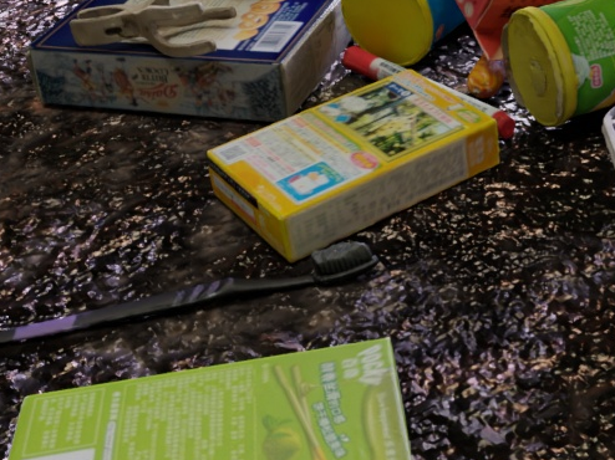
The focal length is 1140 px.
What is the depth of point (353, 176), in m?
0.614
